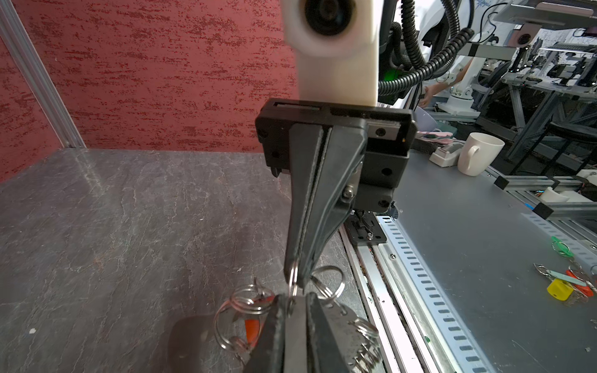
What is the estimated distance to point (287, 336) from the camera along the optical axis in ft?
0.251

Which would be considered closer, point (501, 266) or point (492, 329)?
point (492, 329)

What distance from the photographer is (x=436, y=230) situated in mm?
443

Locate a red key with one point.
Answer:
(251, 326)

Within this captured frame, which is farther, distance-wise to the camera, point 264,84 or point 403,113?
point 264,84

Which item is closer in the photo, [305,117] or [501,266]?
[305,117]

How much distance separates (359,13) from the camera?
7.8 cm

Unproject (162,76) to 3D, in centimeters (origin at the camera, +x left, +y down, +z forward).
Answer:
(36.4, -27.6, 57.1)

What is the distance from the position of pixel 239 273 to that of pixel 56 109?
2.258 feet

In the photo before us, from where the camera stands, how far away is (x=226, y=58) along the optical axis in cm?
56.3

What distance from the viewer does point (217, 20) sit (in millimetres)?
518

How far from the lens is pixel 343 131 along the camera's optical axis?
0.386 feet

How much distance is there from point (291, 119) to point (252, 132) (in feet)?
1.912

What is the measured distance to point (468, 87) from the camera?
3.434 feet

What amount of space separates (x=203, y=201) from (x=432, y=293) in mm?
454

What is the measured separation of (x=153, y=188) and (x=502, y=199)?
86.6 centimetres

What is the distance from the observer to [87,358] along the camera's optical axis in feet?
0.783

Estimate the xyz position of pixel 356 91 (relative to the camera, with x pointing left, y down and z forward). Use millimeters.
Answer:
(-37, -53, 128)
